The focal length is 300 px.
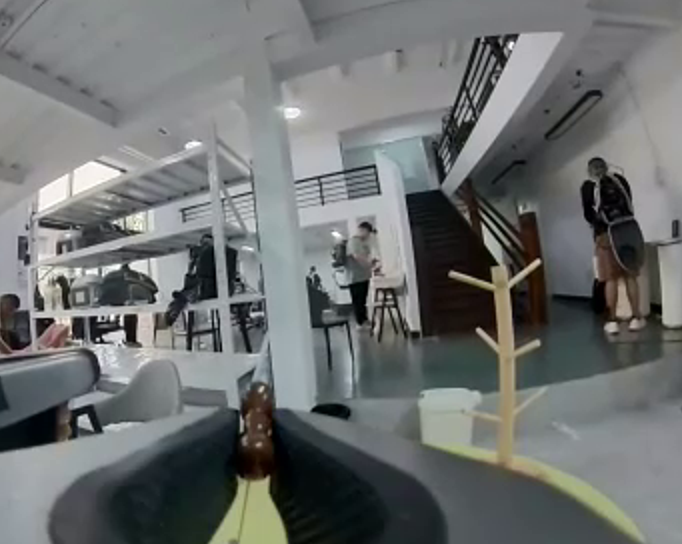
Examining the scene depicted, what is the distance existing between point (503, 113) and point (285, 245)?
11.516 feet

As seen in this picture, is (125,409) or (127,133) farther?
(127,133)

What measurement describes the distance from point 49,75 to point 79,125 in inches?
32.21

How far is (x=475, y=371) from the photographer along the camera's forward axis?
97.36 inches

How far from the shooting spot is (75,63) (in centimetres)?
147.5

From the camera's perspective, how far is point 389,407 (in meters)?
2.003

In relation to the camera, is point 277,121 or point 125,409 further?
point 277,121

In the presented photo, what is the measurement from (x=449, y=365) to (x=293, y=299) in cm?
164.9

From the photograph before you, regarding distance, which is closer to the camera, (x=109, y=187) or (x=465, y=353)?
(x=109, y=187)

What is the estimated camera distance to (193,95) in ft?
6.879

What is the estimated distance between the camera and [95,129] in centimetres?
226.9

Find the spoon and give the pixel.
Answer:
[253,449]

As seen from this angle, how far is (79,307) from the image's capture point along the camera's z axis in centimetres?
172.8

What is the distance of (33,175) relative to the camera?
250.8cm

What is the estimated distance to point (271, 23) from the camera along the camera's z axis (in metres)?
1.846

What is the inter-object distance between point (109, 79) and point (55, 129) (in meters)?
1.053

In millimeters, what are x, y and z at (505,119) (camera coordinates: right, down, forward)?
(2199, -1904, 3620)

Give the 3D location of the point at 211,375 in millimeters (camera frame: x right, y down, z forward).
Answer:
(-789, 664, 1724)
